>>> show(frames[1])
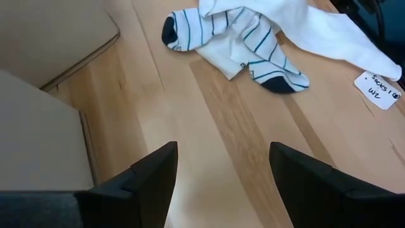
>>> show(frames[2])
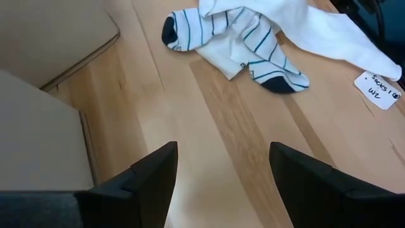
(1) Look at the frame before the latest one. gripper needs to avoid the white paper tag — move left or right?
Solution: left
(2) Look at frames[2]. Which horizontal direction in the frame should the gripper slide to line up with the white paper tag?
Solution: right
